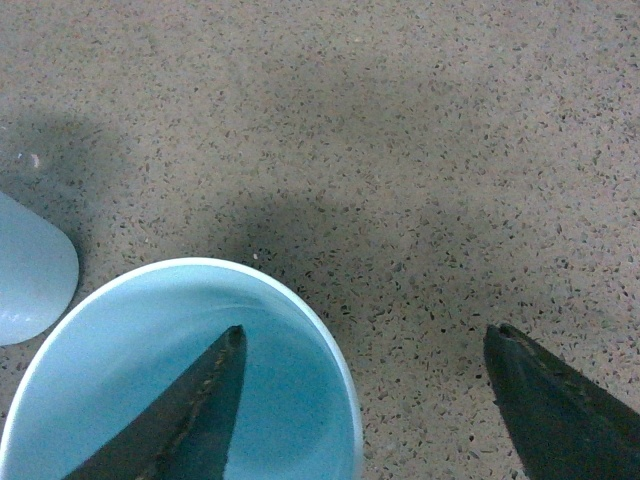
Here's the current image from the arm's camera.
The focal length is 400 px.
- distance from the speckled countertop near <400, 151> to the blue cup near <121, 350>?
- around 0.146 m
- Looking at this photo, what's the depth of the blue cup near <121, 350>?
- around 0.117 m
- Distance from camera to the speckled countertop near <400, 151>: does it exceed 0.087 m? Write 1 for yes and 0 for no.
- 1
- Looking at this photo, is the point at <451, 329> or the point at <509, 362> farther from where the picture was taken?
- the point at <451, 329>
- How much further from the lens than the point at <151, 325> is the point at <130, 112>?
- around 0.095 m
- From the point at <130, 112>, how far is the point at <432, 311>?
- around 0.189 m
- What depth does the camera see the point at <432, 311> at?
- around 0.171 m
